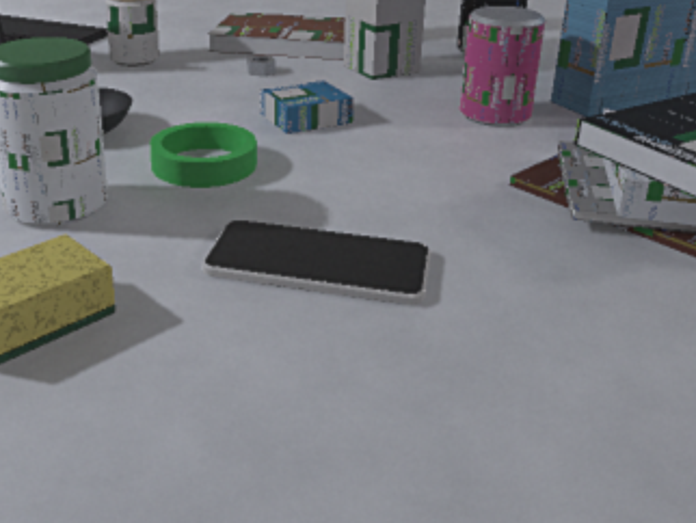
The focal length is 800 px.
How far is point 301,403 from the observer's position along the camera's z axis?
45.7cm

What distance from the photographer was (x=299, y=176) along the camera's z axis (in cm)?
71.4

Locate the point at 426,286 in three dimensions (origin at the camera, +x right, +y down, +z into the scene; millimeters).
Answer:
(53, 16, 568)

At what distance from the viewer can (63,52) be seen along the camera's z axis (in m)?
0.57

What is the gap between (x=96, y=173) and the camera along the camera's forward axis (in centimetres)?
61.5

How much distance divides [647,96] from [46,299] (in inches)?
27.44

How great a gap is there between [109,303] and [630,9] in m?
0.61

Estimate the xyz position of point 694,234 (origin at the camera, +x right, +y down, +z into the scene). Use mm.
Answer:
(257, -22, 633)

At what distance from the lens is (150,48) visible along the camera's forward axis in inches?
38.24

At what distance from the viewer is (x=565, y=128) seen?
0.84m

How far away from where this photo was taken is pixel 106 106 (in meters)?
0.81

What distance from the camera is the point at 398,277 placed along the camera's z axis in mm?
560

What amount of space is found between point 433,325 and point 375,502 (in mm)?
154

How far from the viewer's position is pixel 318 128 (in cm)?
81.5

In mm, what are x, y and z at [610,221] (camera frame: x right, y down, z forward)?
(199, -32, 642)
